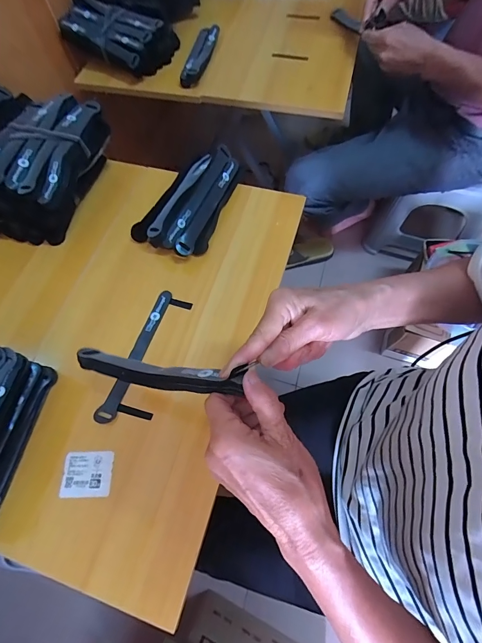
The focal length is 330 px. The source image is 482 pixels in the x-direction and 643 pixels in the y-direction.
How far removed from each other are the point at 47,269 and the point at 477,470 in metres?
0.73

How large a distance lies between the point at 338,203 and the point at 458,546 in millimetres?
729

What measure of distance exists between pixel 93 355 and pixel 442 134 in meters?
0.84

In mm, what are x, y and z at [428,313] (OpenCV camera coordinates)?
(183, -8, 319)

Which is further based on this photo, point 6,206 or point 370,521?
point 6,206

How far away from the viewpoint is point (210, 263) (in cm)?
54.0

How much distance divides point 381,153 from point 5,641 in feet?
4.51

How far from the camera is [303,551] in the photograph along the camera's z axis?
20.5cm

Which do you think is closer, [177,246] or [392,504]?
[392,504]

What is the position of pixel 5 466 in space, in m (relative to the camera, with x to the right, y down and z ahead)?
(-0.275, 0.170, 0.381)

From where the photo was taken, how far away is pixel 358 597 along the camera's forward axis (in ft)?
0.67

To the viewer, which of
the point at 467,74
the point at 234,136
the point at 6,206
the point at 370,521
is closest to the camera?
the point at 370,521

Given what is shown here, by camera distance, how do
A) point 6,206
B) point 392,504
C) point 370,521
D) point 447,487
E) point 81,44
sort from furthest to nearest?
point 81,44 → point 6,206 → point 370,521 → point 392,504 → point 447,487

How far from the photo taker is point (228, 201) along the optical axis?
0.56 meters

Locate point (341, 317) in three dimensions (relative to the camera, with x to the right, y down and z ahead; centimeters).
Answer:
(8.0, -0.3, 25.8)

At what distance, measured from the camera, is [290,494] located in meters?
0.21

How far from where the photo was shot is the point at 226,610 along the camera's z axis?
0.68 meters

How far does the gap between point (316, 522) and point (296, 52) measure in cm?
88.4

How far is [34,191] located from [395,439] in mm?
547

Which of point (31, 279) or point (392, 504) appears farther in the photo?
point (31, 279)

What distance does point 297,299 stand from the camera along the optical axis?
0.27 m

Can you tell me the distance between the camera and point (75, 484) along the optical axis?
384 mm

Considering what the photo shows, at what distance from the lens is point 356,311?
26.1cm
